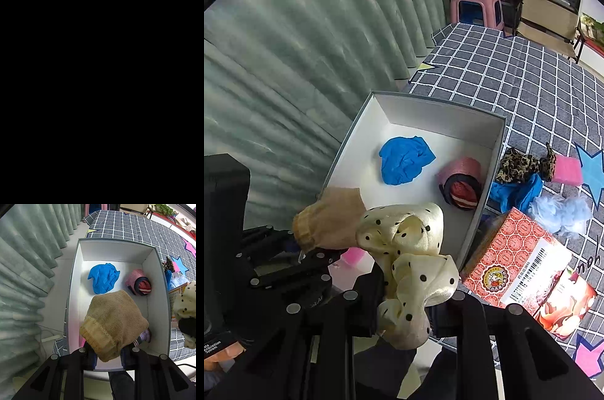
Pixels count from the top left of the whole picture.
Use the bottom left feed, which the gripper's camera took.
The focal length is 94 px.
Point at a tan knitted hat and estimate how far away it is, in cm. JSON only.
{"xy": [112, 321], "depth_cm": 8.3}
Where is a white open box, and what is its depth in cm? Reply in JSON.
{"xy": [158, 283], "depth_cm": 19.9}
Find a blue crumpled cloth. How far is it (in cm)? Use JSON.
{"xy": [103, 278], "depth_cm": 20.7}
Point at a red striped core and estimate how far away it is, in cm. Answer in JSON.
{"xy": [139, 282], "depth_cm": 21.9}
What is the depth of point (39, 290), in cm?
62.1
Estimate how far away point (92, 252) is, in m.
0.223
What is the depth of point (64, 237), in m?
0.727
